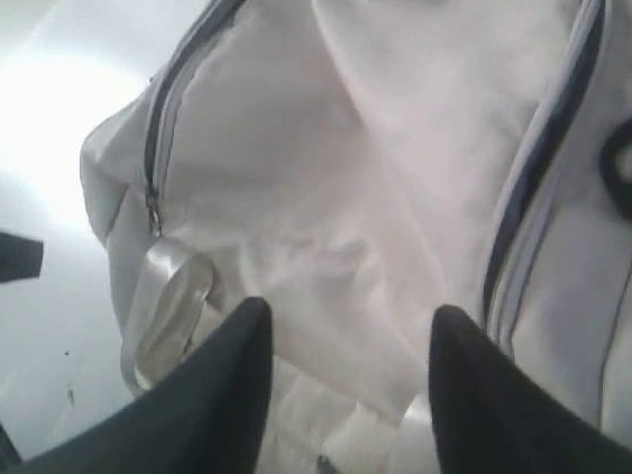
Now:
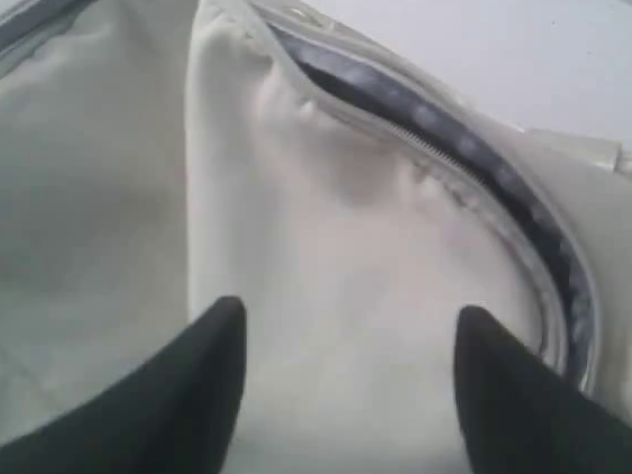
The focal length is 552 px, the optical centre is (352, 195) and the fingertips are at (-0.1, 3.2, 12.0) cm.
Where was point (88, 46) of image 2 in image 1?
[245, 26]
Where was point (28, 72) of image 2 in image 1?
[216, 51]
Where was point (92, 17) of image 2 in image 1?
[243, 12]
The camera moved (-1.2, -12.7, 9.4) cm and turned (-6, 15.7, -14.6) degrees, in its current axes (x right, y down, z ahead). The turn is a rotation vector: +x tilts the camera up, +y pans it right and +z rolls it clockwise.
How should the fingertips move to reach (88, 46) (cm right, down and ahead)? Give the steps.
Match in image 1: (245, 26)
Lens distortion: small
Without the rotation = (245, 26) rotated by (6, -15.7, 14.6) degrees = (131, -103)
Parallax in y = -103 − 46 = -149 px
Pixels from centre = -103 − 195 = -298 px
Depth = (focal length × move down − pixels from centre × move ahead) / parallax = (552 × (-12.7) − (-298) × 9.4) / (-149) = (-7010.4 − (-2801.2)) / (-149) = -4209.2 / (-149) = 28.2 cm
Right of the camera ≈ -13.4 cm
Down from the camera ≈ -7.5 cm
Offset = (right, down, depth) − fingertips = (-13.4, -7.5, 28.2) − (-0.1, 3.2, 12.0) = (-13.3, -10.7, 16.2) cm
Would closing now pinch that exact spot? no
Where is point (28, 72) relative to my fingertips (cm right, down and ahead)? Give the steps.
Match in image 1: (216, 51)
Lens distortion: small
Without the rotation = (216, 51) rotated by (6, -15.7, 14.6) degrees = (89, -87)
Parallax in y = -87 − 72 = -159 px
Pixels from centre = -87 − 195 = -282 px
Depth = (focal length × move down − pixels from centre × move ahead) / parallax = (552 × (-12.7) − (-282) × 9.4) / (-159) = (-7010.4 − (-2650.8)) / (-159) = -4359.6 / (-159) = 27.4 cm
Right of the camera ≈ -15.9 cm
Down from the camera ≈ -6.0 cm
Offset = (right, down, depth) − fingertips = (-15.9, -6.0, 27.4) − (-0.1, 3.2, 12.0) = (-15.8, -9.2, 15.4) cm
Would closing now pinch that exact spot? no
